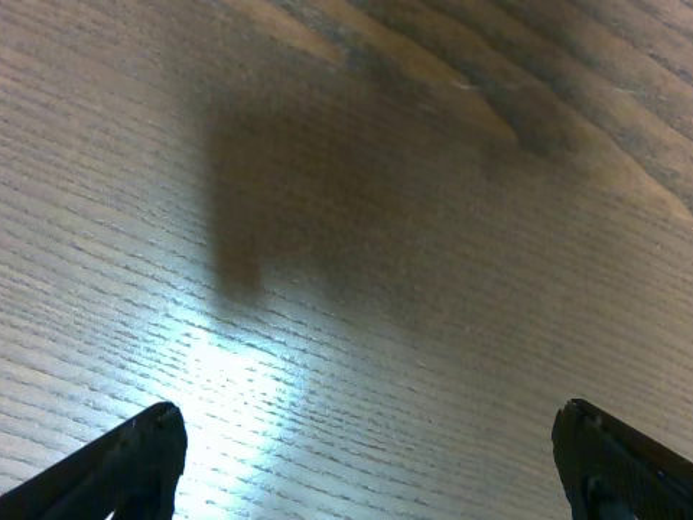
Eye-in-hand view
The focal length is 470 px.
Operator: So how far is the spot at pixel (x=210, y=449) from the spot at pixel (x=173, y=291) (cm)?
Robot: Approximately 5.5cm.
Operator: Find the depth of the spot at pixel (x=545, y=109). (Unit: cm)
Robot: Approximately 14.7cm.
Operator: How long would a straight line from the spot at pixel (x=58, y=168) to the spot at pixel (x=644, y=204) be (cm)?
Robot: Approximately 18.6cm.
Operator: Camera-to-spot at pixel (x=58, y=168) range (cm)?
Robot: Approximately 13.9cm.
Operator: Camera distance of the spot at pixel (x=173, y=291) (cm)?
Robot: Approximately 14.8cm.
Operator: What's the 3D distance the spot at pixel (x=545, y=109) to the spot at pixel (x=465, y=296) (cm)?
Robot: Approximately 6.6cm.
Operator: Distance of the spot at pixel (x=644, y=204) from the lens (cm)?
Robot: Approximately 15.4cm.
